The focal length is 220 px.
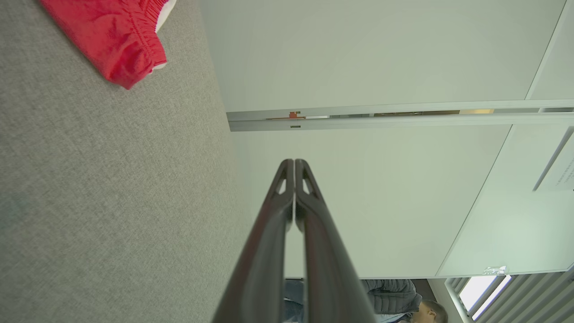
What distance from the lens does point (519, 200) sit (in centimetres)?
93.1

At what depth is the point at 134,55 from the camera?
0.15 metres

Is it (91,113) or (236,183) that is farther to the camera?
(236,183)

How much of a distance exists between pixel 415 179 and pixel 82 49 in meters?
0.99

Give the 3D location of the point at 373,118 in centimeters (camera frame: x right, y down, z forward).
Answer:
(29.0, -11.8, 74.3)

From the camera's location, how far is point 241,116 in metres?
0.75

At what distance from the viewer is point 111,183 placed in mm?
161

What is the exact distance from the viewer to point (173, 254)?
229mm

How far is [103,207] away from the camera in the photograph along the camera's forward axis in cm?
15.3

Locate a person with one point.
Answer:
[394,298]

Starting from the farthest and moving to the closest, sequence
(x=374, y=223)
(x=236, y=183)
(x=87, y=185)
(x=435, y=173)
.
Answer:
1. (x=374, y=223)
2. (x=435, y=173)
3. (x=236, y=183)
4. (x=87, y=185)

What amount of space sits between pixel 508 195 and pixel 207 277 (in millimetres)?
1234

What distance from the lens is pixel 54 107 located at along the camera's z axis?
0.12m

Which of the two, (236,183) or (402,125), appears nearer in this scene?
(236,183)

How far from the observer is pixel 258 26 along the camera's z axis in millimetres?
601

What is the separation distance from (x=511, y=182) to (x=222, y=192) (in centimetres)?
116.2

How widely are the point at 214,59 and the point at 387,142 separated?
0.64 m

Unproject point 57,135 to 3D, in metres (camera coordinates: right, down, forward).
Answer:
(-0.139, -0.010, 0.125)
